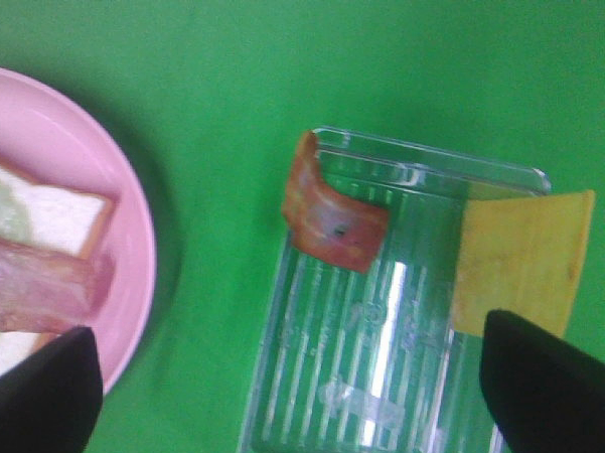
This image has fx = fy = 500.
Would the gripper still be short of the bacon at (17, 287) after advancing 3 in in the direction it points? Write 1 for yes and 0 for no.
1
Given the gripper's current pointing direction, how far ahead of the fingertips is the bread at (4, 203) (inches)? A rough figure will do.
6 in more.
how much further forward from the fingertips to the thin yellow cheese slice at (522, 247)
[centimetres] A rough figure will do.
14 cm ahead.
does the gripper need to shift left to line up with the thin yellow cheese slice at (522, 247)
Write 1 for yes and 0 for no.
0
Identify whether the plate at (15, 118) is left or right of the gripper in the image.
Left, no doubt.
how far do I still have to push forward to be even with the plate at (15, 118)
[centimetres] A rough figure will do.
Roughly 18 cm.
